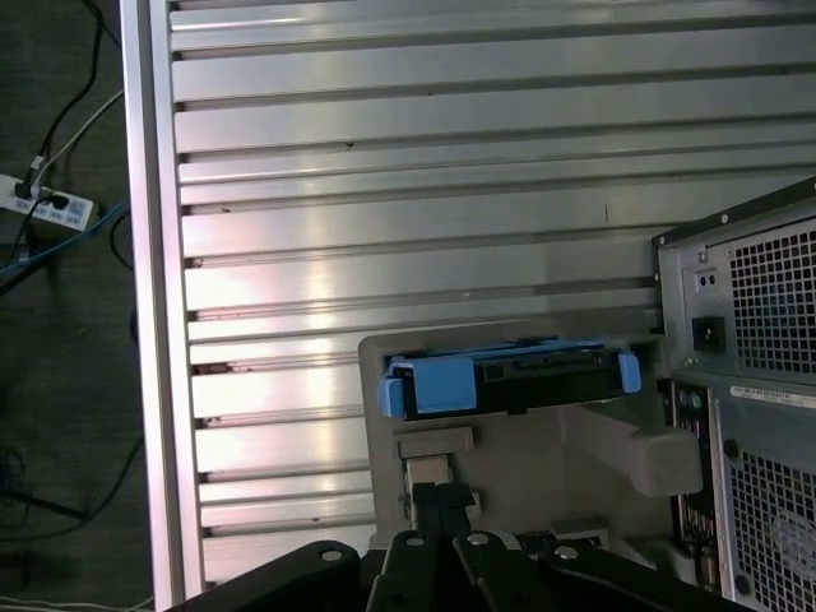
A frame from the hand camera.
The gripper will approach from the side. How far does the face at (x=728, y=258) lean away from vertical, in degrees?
0

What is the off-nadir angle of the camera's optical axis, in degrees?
4

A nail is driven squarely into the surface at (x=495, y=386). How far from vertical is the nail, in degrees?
3

